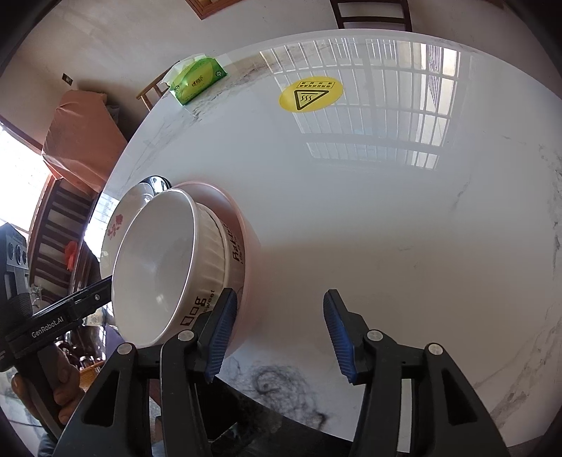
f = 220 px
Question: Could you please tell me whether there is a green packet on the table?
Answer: Yes, there is a green packet near the far left edge of the table.

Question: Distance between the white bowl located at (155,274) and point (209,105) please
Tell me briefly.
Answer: Best guess: 13.6in.

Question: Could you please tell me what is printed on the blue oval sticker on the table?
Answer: The oval sticker is yellow, with a warning triangle.

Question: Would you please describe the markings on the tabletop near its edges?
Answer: The pale tabletop has grey, marble-like veining near its edges.

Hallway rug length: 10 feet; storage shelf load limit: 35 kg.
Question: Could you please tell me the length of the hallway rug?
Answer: The hallway rug is 10 feet long.

